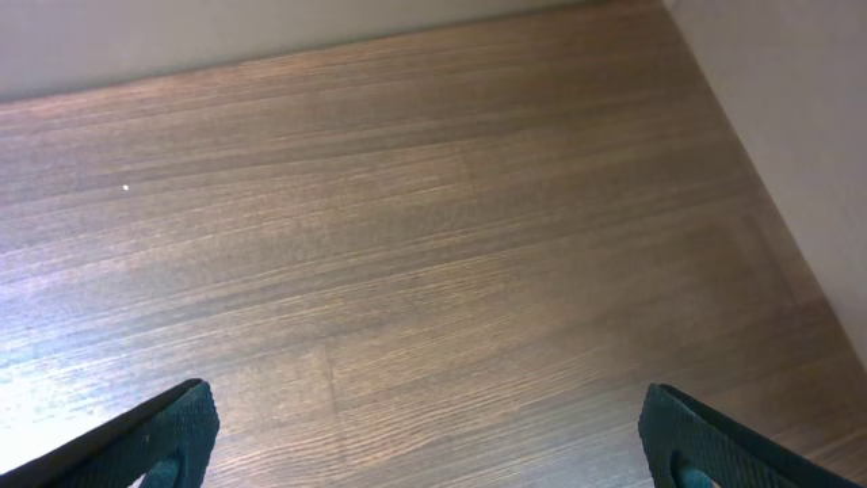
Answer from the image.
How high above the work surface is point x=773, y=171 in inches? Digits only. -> 0.6
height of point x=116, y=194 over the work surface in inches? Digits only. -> 0.0
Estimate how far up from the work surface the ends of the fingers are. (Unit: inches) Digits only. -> 11.0
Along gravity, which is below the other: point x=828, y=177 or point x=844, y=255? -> point x=844, y=255
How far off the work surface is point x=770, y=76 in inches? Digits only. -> 2.4
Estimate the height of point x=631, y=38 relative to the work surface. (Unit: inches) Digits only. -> 0.0
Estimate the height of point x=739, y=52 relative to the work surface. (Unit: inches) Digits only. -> 1.8
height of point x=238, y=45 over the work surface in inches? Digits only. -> 0.6
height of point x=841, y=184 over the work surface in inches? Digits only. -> 2.5
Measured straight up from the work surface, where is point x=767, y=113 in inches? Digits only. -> 1.6
